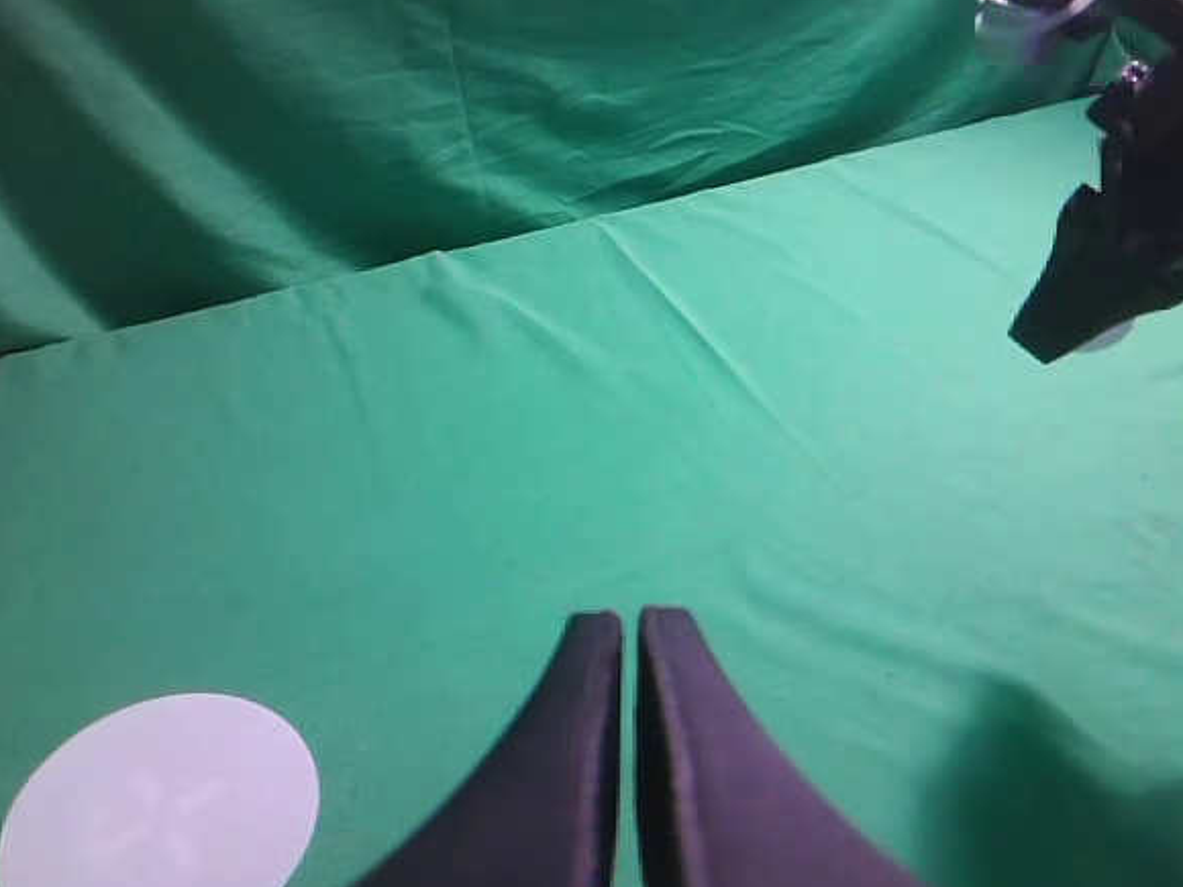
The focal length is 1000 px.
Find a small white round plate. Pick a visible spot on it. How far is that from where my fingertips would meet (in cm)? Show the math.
Where the fingertips would meet: at (635, 687), depth ~ 12.0 cm
Small white round plate: at (164, 824), depth ~ 40.1 cm
Ahead = object depth - fingertip depth = 40.1 - 12.0 = 28.1 cm
Right of the fingertips ~ -18.1 cm
Down from the fingertips ~ 12.7 cm
Distance = sqrt(ahead**2 + right**2 + down**2) = sqrt(28.1**2 + (-18.1)**2 + 12.7**2) = 35.8 cm
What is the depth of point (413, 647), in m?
0.474
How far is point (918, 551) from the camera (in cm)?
50.9
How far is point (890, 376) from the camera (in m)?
0.623
